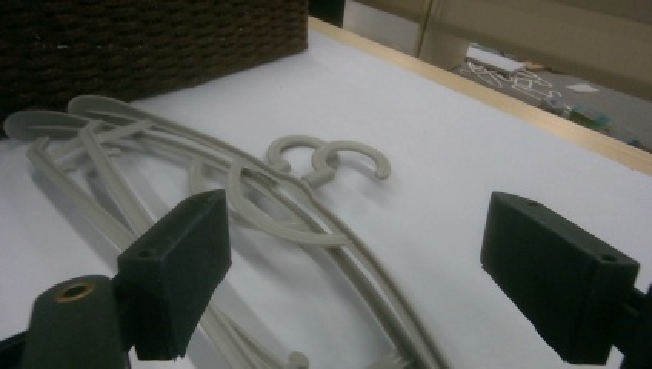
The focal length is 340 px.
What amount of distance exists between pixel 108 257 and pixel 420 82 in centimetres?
39.1

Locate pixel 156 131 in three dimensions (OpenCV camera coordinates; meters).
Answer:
(-0.153, -0.048, 0.302)

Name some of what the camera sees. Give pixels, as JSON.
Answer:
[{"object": "hangers", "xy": [308, 208]}]

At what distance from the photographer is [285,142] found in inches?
12.31

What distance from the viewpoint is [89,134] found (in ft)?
0.889

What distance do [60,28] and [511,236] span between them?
1.237 ft

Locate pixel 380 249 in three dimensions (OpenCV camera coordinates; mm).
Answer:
(39, 46, 237)

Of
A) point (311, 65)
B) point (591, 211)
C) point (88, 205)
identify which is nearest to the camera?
point (88, 205)

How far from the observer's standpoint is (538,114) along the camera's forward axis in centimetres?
43.5

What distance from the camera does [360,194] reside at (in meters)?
0.276

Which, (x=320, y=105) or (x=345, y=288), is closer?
(x=345, y=288)

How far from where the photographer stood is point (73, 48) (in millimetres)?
302

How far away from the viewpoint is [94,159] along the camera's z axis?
25.5 cm

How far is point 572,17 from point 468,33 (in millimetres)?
414

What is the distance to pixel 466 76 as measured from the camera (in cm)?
202.6

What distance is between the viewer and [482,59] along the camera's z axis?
7.134 ft

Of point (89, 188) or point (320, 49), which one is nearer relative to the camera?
point (89, 188)

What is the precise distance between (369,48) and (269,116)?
0.917ft
